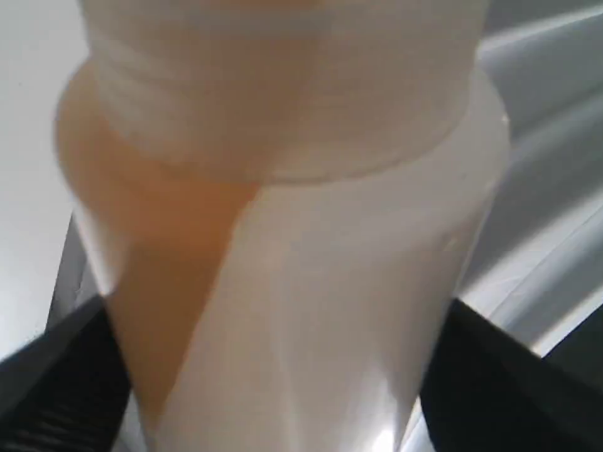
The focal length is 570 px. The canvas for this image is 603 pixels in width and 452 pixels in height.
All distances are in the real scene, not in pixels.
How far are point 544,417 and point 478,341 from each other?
0.023m

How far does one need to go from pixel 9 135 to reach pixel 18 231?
0.096m

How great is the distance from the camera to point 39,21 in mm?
333

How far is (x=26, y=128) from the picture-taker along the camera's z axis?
374 mm

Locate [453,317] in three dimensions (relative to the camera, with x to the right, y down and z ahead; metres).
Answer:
(0.027, 0.016, 0.106)

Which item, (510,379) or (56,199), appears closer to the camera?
(510,379)

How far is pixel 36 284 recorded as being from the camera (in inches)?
19.65

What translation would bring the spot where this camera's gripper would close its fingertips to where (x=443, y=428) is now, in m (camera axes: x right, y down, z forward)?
(0.031, 0.014, -0.014)

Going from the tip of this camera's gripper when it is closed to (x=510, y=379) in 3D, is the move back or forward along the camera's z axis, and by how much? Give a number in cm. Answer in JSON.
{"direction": "back", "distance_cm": 3.7}

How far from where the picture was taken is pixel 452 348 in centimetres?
10.3

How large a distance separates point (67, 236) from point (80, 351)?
45.6 cm

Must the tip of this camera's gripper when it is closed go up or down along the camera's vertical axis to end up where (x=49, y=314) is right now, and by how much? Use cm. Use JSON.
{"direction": "down", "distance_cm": 6.4}

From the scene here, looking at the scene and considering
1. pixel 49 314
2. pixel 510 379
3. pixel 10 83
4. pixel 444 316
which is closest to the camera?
pixel 510 379

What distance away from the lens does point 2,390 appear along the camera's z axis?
7.6cm

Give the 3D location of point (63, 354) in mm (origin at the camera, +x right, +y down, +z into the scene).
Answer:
(-36, 19, 87)

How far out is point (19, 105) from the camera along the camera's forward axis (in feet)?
1.162

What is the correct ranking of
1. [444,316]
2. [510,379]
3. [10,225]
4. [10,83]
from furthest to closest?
[10,225] > [10,83] > [444,316] > [510,379]

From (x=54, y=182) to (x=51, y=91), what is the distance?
0.300ft

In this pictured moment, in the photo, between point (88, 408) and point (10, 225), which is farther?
point (10, 225)

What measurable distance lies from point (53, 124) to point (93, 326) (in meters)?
0.344

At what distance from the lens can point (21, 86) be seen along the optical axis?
0.347 metres

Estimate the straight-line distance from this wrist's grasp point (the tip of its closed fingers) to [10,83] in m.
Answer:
0.293

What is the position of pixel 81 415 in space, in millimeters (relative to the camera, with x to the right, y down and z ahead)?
(-36, 31, 93)

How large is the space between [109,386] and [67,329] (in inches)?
0.62

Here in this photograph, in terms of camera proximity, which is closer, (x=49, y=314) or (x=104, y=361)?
(x=104, y=361)

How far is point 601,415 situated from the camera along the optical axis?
0.244 ft

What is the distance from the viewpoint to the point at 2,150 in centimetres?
36.0
